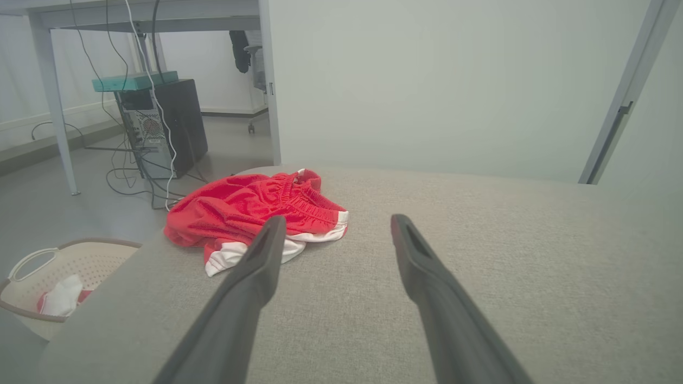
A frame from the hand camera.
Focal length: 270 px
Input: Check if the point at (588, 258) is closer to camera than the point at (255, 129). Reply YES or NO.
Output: YES
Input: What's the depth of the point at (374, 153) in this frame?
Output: About 856 millimetres
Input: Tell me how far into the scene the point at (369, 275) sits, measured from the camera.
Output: About 285 millimetres
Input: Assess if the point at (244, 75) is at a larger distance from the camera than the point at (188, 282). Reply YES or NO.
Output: YES
